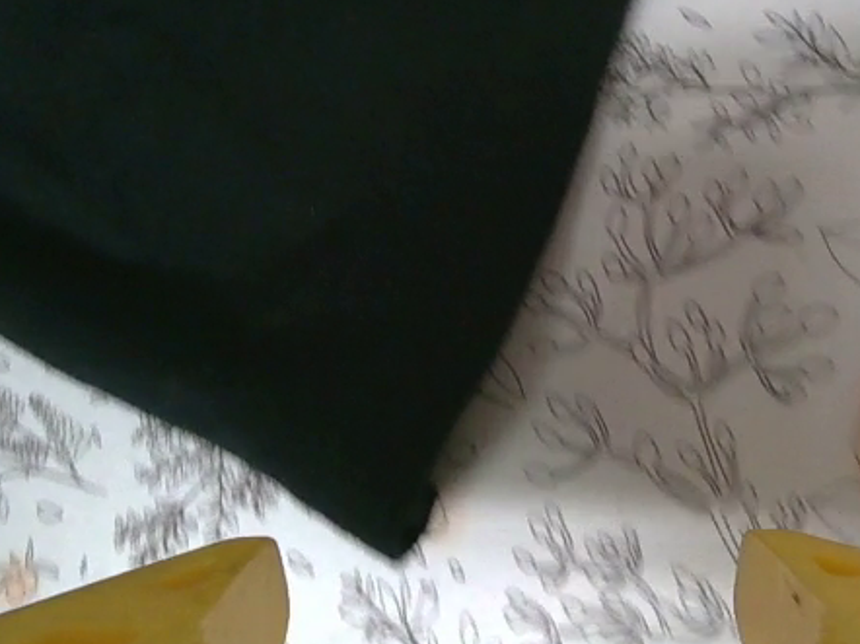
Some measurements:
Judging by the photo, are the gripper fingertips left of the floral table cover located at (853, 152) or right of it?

Left.

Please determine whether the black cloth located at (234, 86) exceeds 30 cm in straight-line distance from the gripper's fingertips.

No.

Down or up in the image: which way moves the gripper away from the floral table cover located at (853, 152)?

Down.

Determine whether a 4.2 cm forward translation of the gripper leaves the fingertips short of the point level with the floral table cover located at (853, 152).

Yes.

